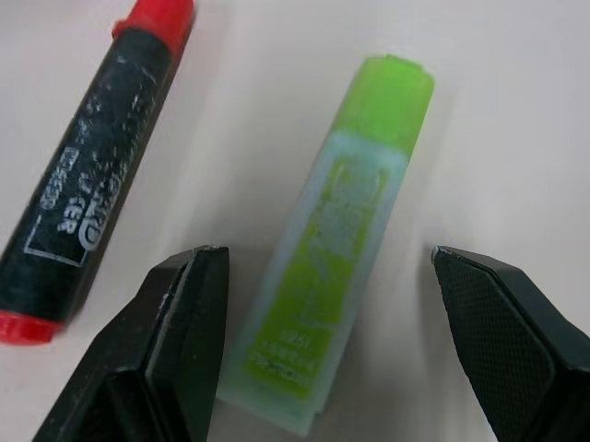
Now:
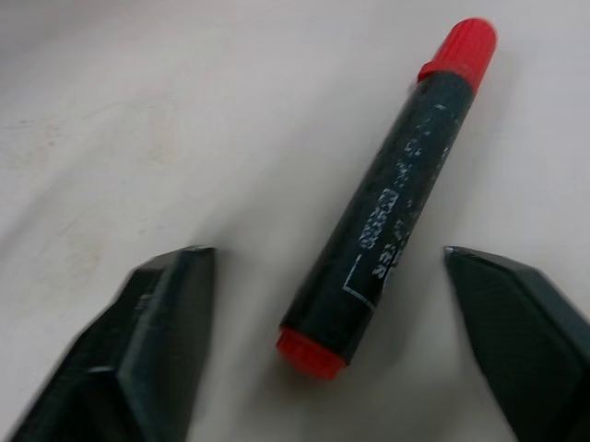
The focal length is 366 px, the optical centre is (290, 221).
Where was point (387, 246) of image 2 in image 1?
moved
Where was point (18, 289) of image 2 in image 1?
out of view
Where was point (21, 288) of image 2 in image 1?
out of view
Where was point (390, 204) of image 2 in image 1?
moved
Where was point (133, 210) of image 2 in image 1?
out of view
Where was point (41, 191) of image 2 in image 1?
out of view
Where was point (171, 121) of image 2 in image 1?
out of view
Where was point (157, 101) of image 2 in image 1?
out of view
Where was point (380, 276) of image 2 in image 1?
moved
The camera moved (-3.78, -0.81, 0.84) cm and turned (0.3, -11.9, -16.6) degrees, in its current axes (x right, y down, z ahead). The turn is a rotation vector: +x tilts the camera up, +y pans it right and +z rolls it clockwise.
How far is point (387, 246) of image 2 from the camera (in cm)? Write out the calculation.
In image 1: it moved, so can't triangulate
Depth ≈ 8.3 cm
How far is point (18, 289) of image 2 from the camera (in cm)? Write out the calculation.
In image 1: out of view, so can't triangulate
Depth ≈ 9.8 cm
